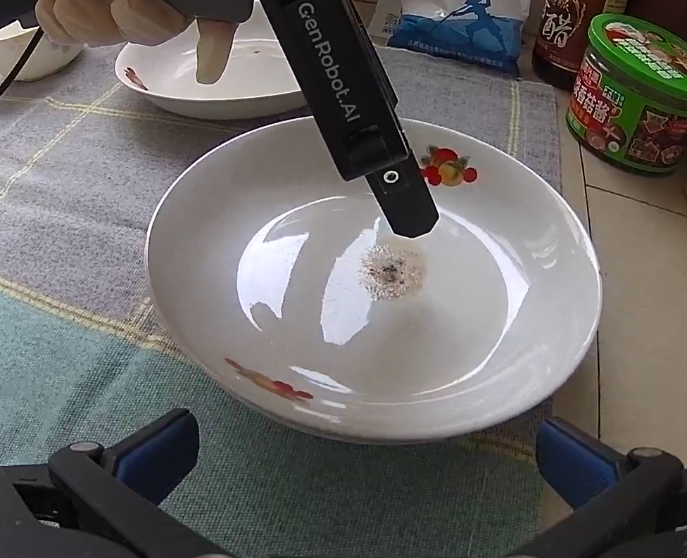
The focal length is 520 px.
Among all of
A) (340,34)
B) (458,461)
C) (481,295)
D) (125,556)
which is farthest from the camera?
(481,295)

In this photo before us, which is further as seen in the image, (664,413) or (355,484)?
(664,413)

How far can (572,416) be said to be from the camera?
19.8 cm

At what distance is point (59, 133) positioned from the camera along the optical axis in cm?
32.0

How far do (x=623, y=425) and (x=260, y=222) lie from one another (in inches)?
7.14

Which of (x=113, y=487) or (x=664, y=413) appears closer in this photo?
(x=113, y=487)

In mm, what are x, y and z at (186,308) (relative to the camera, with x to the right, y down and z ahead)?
(-54, 10, 175)

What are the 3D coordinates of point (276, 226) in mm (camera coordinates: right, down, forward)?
(-29, -23, 231)

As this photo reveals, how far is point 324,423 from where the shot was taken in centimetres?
14.2

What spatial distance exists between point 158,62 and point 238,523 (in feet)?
1.101

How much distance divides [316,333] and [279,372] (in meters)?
0.024

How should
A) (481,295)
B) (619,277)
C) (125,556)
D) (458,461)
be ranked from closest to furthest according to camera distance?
1. (125,556)
2. (458,461)
3. (481,295)
4. (619,277)

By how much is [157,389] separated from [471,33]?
1.135ft

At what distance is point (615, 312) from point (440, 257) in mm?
96

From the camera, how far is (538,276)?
7.96 inches

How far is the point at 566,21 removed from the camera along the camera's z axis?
350 millimetres

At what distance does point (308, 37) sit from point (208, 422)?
0.457 ft

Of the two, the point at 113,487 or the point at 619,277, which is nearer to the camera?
the point at 113,487

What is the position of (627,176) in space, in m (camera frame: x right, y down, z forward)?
(0.192, -0.071, 0.315)

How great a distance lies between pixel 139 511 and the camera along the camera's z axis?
0.068 meters

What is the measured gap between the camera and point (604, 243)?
26.9 cm

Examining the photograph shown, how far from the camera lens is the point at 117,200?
27.2cm

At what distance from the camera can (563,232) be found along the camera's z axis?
0.197m
